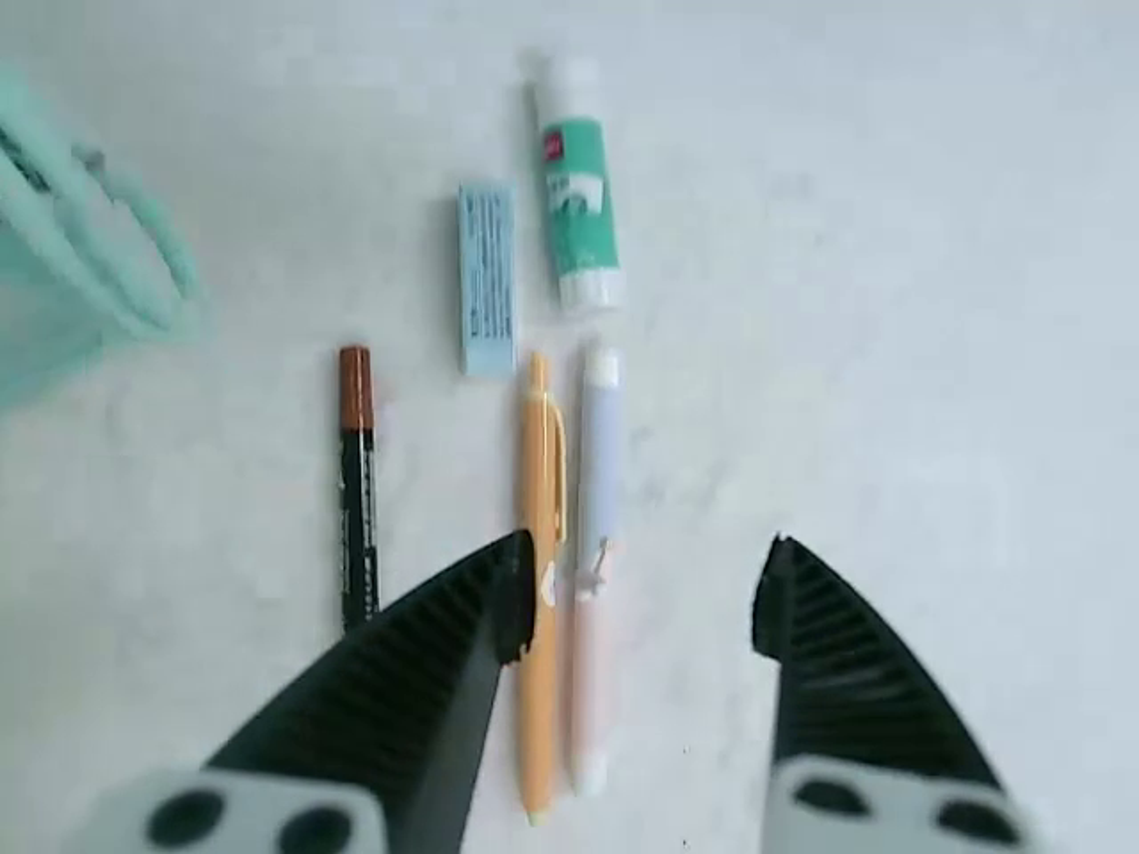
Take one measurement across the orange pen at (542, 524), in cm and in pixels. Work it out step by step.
Real span ≈ 14.9 cm
Edges: (541, 815), (544, 358)
Apparent span = √((544 − 541)² + (815 − 358)²) = 457 px
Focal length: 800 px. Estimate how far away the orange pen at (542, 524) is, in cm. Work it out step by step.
Distance = focal length × real span ÷ apparent span = 800 × 14.9 ÷ 457 = 26.1 cm
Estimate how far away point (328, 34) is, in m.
0.258
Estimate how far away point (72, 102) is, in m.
0.240
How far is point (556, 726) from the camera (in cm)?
27.0
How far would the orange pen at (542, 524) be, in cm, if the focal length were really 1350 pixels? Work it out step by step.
Distance = focal length × real span ÷ apparent span = 1350 × 14.9 ÷ 457 = 44.0 cm
